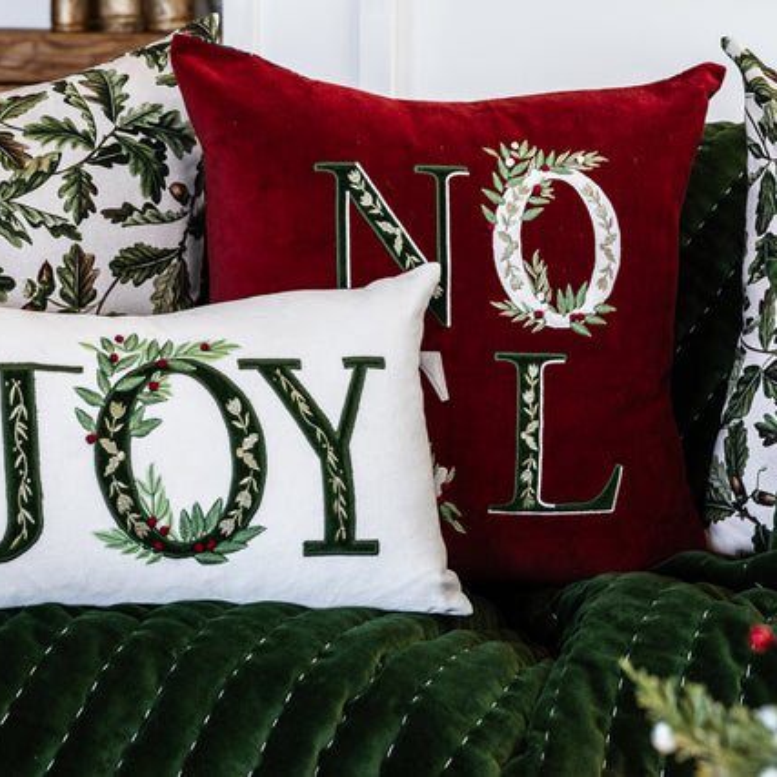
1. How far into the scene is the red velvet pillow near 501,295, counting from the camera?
1.81 metres
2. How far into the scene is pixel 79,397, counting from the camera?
1.62 metres
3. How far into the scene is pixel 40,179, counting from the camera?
1.82 metres
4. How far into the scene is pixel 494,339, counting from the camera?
1.80 metres
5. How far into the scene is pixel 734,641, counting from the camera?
1.54 metres
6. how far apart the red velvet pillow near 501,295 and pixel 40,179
0.44 metres
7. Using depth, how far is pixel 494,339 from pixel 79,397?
0.42 metres
